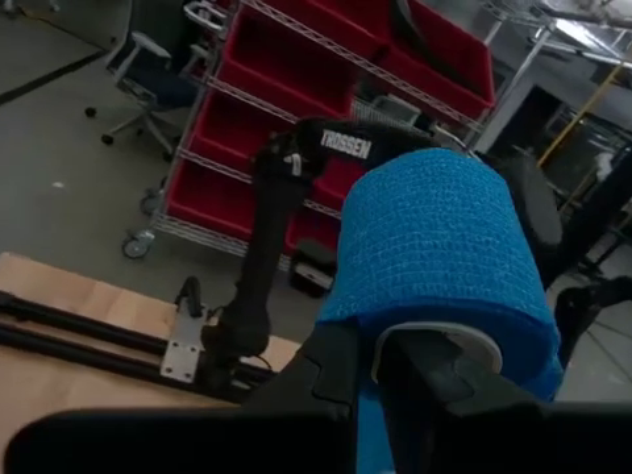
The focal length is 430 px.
Q: Which of the blue fabric @ [439, 250] and the point at [3, 171] is the camera farther from?
A: It would be the point at [3, 171].
Q: Estimate the extra distance from the camera to the point at [156, 30] compared with the point at [70, 258].
A: 3 ft farther.
Q: What is the Euclidean distance between the point at [70, 258] and the blue fabric @ [439, 250]?
A: roughly 7 ft
Q: If you stretched a string from the point at [379, 374] straight to the point at [123, 266], how long would it be?
A: Roughly 7 ft.
Q: Distance between the point at [207, 265] and the point at [3, 171] please
A: 3 ft or so.
Q: Guess how far the point at [123, 266] is from the lens.
A: 6 ft or so.
